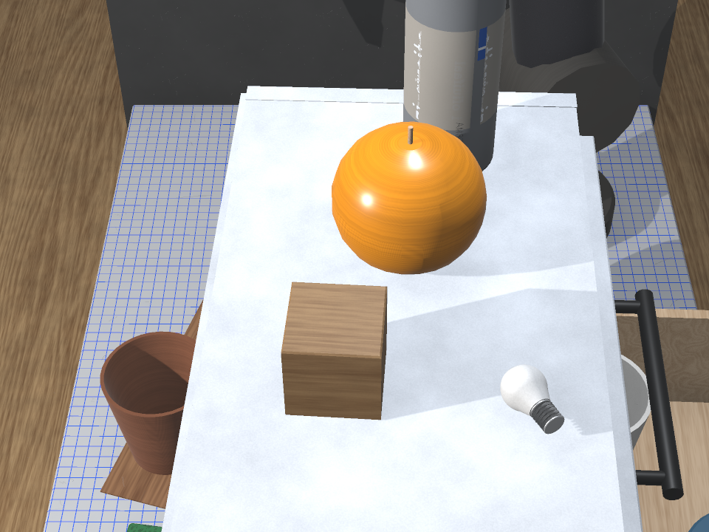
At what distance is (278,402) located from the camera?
64.4 centimetres

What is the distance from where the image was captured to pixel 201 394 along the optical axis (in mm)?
648

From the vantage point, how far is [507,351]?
666 mm

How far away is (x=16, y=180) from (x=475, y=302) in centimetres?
180.3

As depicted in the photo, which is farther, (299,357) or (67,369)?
(67,369)

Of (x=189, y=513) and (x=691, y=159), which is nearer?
(x=189, y=513)

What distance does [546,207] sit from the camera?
742 mm

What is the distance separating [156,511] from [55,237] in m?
1.245

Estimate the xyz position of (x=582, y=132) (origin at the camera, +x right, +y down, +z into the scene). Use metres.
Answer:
(0.204, -0.120, 1.183)

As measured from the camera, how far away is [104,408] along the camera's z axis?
116.1 cm

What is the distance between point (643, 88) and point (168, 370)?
64.2 centimetres

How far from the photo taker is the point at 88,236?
225.2cm

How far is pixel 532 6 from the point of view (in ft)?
3.640

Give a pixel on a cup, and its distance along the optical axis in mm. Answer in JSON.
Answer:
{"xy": [152, 389], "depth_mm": 1126}

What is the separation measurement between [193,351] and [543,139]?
42.0 cm

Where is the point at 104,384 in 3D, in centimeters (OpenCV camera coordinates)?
(-20.0, 9.5, 105.5)

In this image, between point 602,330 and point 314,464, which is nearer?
point 314,464

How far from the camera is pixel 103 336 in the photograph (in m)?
1.221
